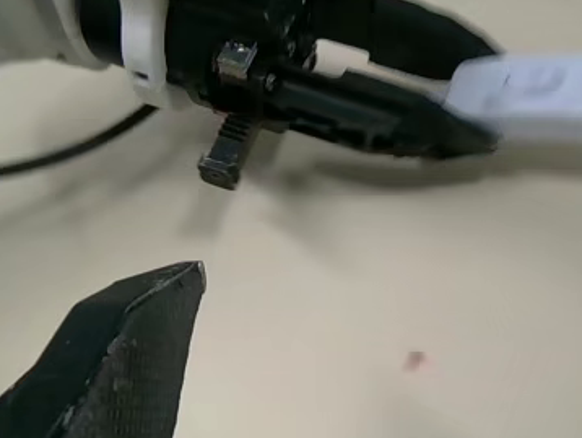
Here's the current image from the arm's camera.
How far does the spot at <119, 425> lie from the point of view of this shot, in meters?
It's roughly 0.072m from the lens.
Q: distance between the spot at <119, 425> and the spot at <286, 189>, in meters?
It's about 0.186m.
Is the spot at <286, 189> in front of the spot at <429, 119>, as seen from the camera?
No.
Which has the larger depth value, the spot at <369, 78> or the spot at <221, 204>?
The spot at <221, 204>, I'd say.
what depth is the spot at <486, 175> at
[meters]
I'd estimate 0.229m.
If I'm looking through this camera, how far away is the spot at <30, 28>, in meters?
The depth is 0.234m.
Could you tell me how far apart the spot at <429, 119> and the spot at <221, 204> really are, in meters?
That's roughly 0.094m.
